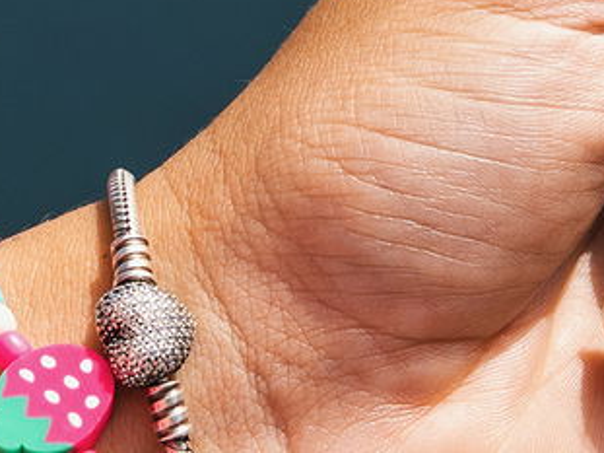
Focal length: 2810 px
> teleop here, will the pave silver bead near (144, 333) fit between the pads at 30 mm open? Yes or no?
yes
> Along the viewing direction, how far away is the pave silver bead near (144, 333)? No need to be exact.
Depth: 32 cm.
